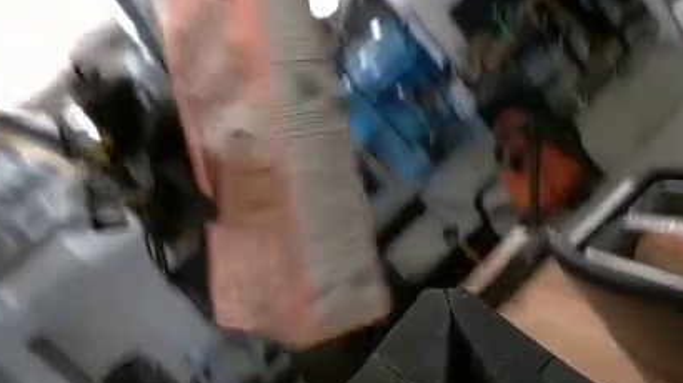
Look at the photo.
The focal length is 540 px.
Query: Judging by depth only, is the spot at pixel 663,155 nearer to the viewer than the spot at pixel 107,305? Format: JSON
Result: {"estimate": true}
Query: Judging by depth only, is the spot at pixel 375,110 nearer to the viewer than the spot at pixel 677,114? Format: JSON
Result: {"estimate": false}
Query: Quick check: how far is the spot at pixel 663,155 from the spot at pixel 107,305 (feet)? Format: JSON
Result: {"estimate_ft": 14.9}
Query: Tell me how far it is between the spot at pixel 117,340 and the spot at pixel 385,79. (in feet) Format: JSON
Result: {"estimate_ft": 10.9}
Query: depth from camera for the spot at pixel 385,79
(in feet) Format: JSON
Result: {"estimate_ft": 16.2}
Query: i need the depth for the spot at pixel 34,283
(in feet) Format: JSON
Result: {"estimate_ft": 16.0}
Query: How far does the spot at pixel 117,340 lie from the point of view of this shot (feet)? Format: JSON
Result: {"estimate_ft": 16.0}
